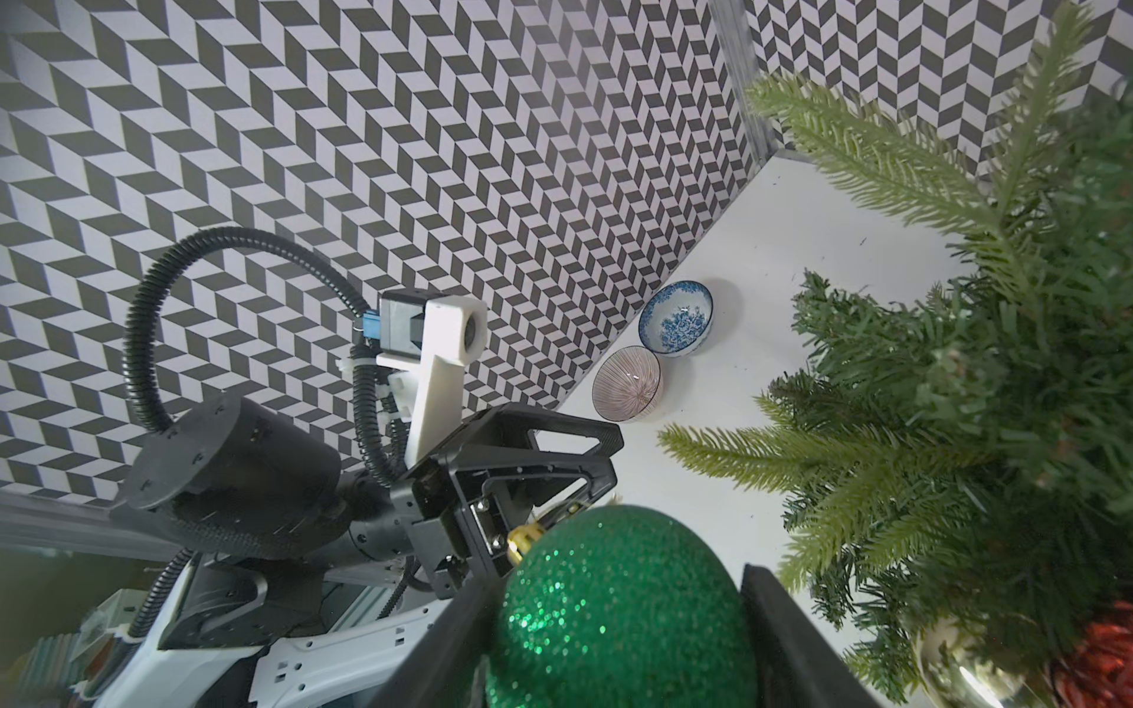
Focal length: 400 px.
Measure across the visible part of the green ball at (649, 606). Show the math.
True size ≈ 4.6 cm
Opposite edges: (501, 606), (743, 606)
Size in pixels = 743 − 501 = 242 px
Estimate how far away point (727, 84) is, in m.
0.678
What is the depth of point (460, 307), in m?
0.205
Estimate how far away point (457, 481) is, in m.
0.199
